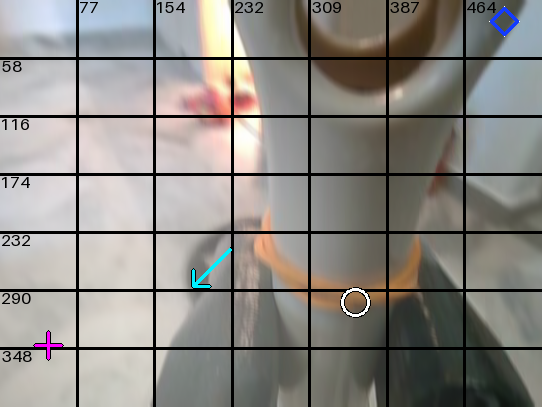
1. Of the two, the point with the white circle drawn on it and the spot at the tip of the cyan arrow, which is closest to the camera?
Between the point with the white circle drawn on it and the spot at the tip of the cyan arrow, the one closer to the camera is the point with the white circle drawn on it.
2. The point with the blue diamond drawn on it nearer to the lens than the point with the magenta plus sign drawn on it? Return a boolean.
true
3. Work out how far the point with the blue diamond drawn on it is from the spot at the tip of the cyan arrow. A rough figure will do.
The spot at the tip of the cyan arrow lies at a distance from the point with the blue diamond drawn on it of about 28 in.
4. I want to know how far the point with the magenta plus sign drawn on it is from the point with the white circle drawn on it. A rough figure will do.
The point with the magenta plus sign drawn on it and the point with the white circle drawn on it sit about 41 in from each other.
